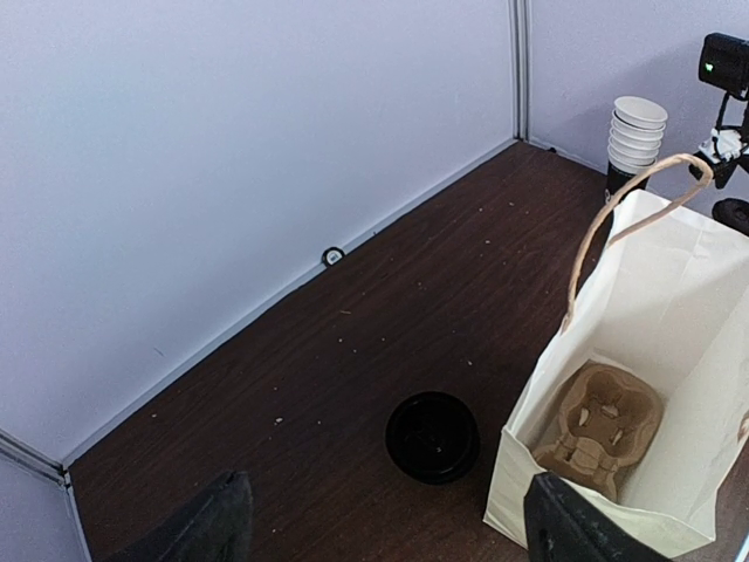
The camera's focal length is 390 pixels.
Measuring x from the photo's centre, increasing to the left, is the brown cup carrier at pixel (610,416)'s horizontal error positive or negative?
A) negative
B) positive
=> A
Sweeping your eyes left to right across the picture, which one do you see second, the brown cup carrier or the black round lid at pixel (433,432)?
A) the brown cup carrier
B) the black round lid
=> A
